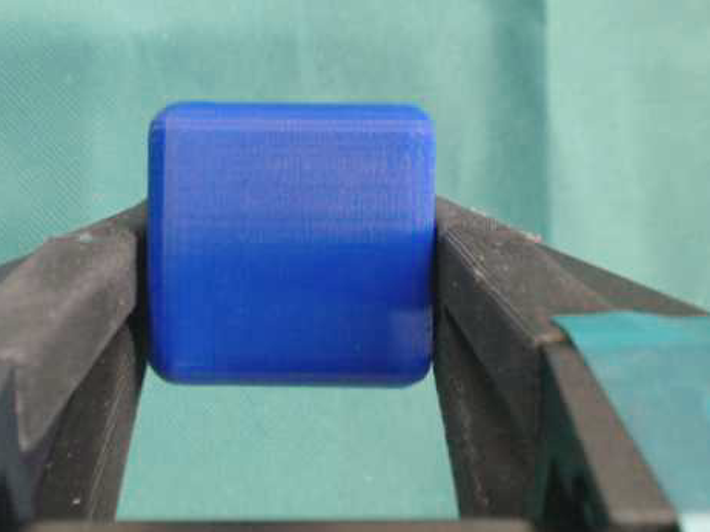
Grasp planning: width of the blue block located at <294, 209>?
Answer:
around 3.9 centimeters
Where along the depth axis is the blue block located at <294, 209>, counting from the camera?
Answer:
around 13.4 centimeters
